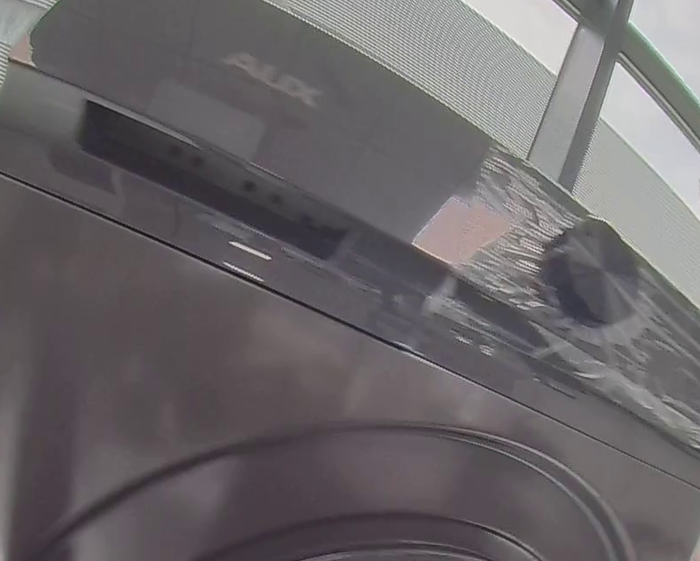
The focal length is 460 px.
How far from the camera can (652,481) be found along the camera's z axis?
24.1cm

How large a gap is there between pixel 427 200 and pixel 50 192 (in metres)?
0.158

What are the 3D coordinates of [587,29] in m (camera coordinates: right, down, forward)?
(0.680, -0.791, 1.212)

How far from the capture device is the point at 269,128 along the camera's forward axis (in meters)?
0.187

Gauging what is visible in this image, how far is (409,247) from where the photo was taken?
7.74 inches

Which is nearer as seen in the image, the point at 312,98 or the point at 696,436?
the point at 312,98

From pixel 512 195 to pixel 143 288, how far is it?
17.7cm

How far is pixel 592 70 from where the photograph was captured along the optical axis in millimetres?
1108

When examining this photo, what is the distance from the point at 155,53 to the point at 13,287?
0.109 m

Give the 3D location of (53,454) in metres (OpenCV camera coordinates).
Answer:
(-0.125, 0.065, 0.163)

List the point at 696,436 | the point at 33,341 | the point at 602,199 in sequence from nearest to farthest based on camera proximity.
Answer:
the point at 33,341
the point at 696,436
the point at 602,199

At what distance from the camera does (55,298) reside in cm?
16.9

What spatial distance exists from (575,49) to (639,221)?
0.554m

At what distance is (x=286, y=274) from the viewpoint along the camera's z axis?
7.51 inches

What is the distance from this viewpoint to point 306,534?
192 millimetres

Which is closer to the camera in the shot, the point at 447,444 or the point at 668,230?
the point at 447,444

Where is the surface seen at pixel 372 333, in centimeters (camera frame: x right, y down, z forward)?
(1.0, 2.3, 19.8)

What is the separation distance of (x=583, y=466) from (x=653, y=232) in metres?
1.351

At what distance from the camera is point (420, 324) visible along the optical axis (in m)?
0.203

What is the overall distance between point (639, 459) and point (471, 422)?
0.135 metres

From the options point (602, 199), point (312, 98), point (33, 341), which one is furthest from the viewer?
point (602, 199)

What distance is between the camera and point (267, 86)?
19.3 cm

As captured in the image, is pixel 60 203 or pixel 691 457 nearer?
pixel 60 203
